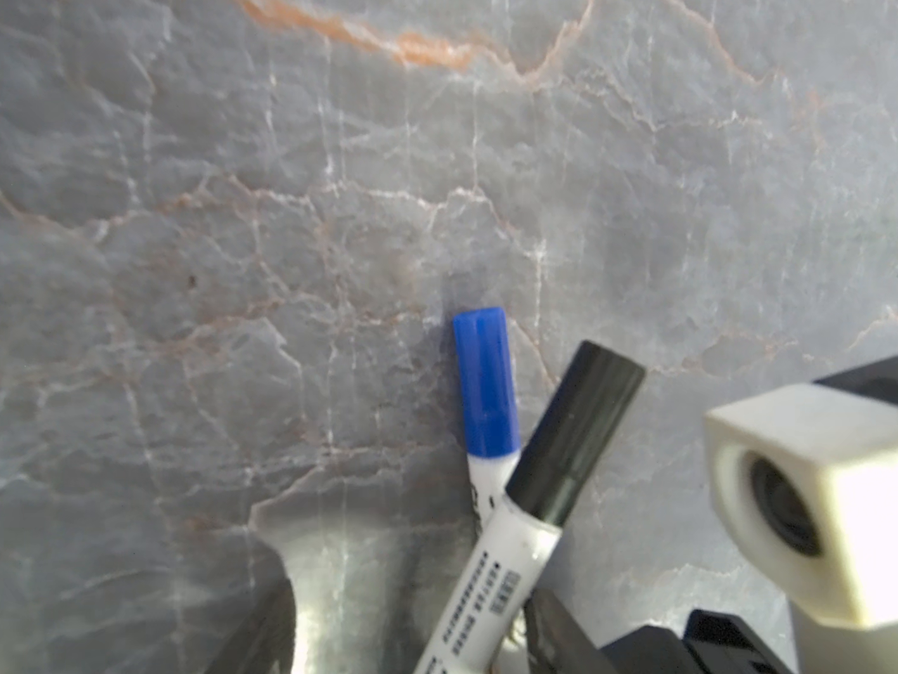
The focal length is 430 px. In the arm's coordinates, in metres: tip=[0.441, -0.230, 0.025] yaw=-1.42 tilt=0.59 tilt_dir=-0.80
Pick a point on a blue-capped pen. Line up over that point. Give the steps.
Blue-capped pen: pixel (485, 382)
Where the gripper would land: (363, 582)
Error right in the image ≈ 0.029 m
Error up in the image ≈ 0.046 m
Image right, in the arm's axes = (cos(yaw), sin(yaw)) = (cos(-1.42), sin(-1.42)) = (0.150, -0.989)
Image up, in the arm's axes = (-sin(yaw), cos(yaw)) = (0.989, 0.150)
Move = error right * image right + error up * image up = 0.029 * (0.150, -0.989) + 0.046 * (0.989, 0.150) = (0.050, -0.022) m
Target = tip + move = (0.441, -0.230) + (0.050, -0.022) = (0.491, -0.252) m
Length of the move = sqrt(0.050^2 + (-0.022)^2) = 0.055 m
Lined up before moving (within 0.02 m)? 0.055 >= 0.02, so no
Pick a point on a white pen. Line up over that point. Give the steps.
White pen: pixel (478, 612)
Where the gripper would land: (363, 582)
Error right in the image ≈ 0.014 m
Error up in the image ≈ 0.004 m
Image right, in the arm's axes = (cos(yaw), sin(yaw)) = (cos(-1.42), sin(-1.42)) = (0.150, -0.989)
Image up, in the arm's axes = (-sin(yaw), cos(yaw)) = (0.989, 0.150)
Move = error right * image right + error up * image up = 0.014 * (0.150, -0.989) + 0.004 * (0.989, 0.150) = (0.006, -0.013) m
Target = tip + move = (0.441, -0.230) + (0.006, -0.013) = (0.447, -0.243) m
Length of the move = sqrt(0.006^2 + (-0.013)^2) = 0.014 m
Lined up before moving (within 0.02 m)? 0.014 < 0.02, so yes
